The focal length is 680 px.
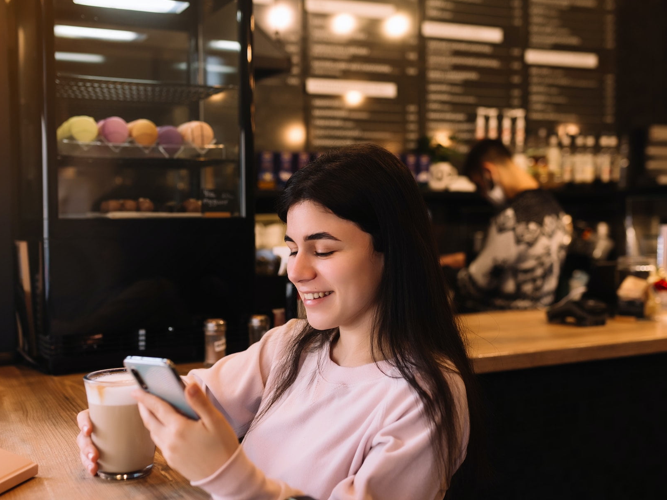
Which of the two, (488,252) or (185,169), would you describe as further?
(488,252)

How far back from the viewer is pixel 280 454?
1.23 m

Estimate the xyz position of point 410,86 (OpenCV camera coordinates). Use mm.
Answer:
(525, -1123, 4656)

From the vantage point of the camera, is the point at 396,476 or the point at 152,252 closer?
the point at 396,476

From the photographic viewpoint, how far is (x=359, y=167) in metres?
1.21

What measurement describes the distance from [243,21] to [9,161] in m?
0.87

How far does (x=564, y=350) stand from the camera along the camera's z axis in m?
2.15

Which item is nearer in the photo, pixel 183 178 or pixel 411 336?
pixel 411 336

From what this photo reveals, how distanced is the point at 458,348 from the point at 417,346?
109mm

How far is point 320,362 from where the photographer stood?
132 cm

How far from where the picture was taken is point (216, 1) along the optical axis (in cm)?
226

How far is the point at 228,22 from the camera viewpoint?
2262mm

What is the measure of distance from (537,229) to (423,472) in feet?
7.78

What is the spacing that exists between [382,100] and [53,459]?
3.74m

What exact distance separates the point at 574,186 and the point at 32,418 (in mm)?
4220

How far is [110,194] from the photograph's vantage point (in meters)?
2.08

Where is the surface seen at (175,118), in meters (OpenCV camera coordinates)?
(-0.53, -0.44, 2.24)

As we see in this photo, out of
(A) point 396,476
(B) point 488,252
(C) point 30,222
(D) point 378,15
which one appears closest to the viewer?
(A) point 396,476

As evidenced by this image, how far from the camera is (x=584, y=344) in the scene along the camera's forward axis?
219cm

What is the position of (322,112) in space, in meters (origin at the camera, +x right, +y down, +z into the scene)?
(-0.07, -0.89, 4.38)

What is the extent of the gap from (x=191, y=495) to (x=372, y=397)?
0.34 m

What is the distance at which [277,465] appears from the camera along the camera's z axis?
4.00 feet

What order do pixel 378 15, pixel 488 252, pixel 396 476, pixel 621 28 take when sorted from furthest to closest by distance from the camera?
pixel 621 28
pixel 378 15
pixel 488 252
pixel 396 476
